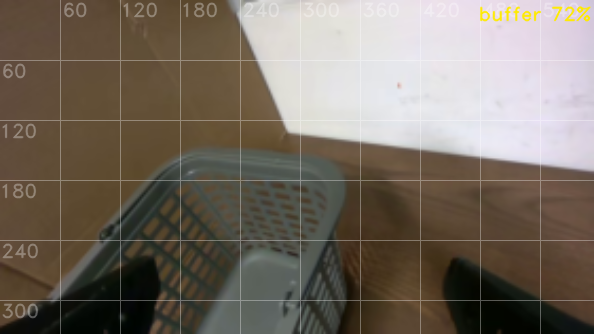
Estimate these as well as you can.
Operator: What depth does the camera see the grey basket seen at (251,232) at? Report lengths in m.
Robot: It's 0.556 meters away.
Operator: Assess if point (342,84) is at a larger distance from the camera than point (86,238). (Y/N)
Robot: Y
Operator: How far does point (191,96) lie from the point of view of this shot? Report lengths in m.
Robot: Close to 0.608 meters.
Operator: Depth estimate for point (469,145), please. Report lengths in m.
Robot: Its depth is about 0.622 meters.
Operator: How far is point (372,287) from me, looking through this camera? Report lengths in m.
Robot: Depth: 0.512 meters.
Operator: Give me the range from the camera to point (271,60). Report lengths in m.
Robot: Roughly 0.722 meters.
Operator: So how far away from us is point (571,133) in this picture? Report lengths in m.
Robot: Roughly 0.506 meters from the viewpoint.
